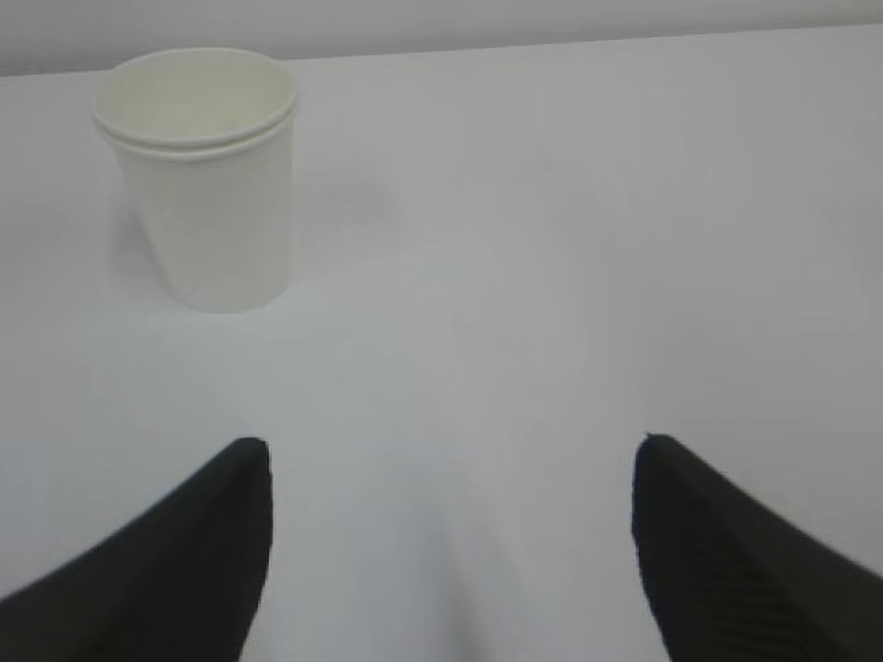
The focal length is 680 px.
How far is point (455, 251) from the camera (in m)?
0.329
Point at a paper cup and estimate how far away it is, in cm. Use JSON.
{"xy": [204, 181], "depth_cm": 23.5}
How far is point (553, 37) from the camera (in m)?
0.561
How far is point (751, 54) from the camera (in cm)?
54.2
